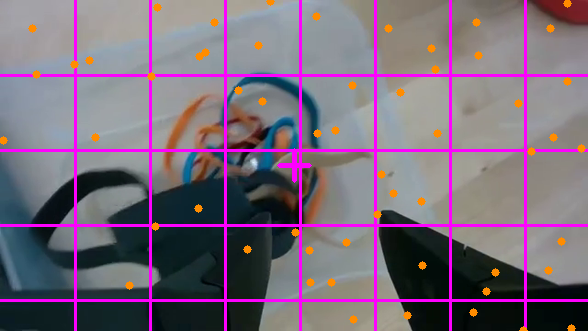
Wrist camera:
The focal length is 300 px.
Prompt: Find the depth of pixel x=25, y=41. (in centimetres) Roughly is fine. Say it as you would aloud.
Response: nineteen centimetres

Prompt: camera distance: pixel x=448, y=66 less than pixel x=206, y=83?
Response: no

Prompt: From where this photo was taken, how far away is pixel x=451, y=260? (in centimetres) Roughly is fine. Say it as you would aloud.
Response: seven centimetres

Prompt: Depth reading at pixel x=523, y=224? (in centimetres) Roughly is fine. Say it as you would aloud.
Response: twenty-six centimetres

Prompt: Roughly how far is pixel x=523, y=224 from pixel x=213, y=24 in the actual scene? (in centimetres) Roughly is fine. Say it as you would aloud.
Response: thirty centimetres

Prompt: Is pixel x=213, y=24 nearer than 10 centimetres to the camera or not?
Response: no

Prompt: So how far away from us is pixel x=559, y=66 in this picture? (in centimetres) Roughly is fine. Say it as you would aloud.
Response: twenty-eight centimetres

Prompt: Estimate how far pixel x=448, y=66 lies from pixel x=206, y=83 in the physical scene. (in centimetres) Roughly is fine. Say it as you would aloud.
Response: twenty centimetres

